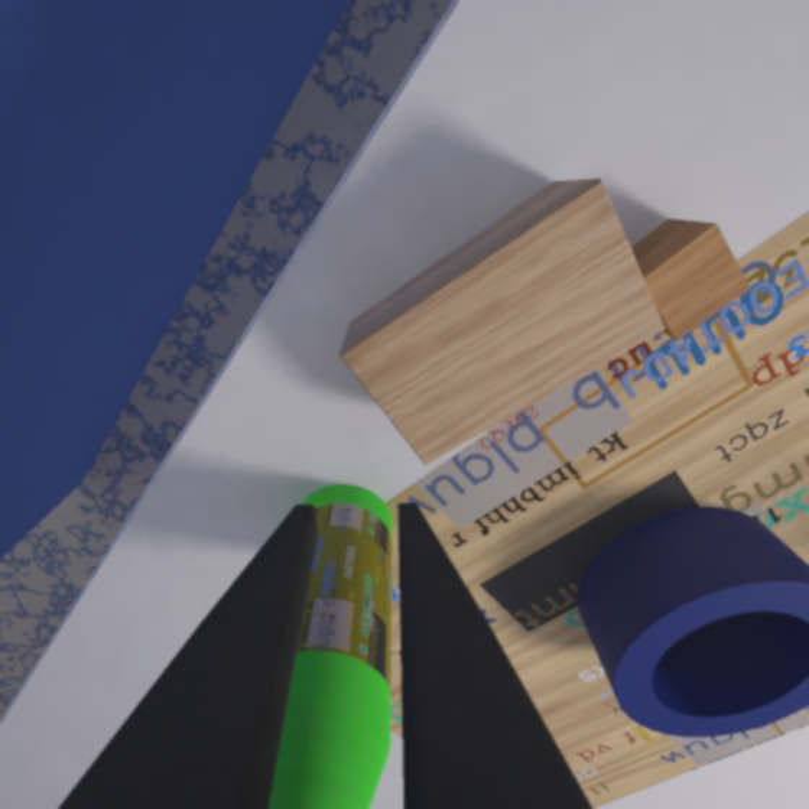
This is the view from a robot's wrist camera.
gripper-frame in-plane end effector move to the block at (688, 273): Right by 109 millimeters, up by 53 millimeters.
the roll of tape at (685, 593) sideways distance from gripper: Right by 134 millimeters.
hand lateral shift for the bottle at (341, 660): Left by 7 millimeters.
